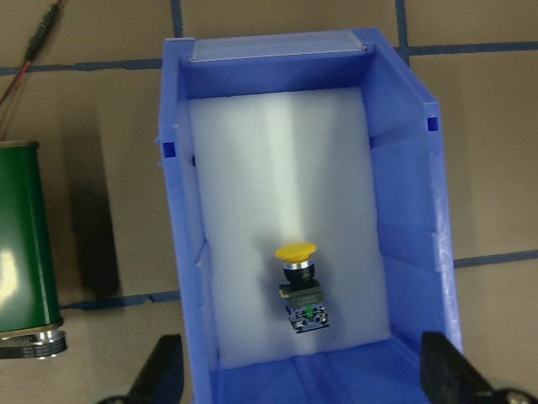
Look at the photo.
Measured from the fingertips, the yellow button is 20 centimeters away.
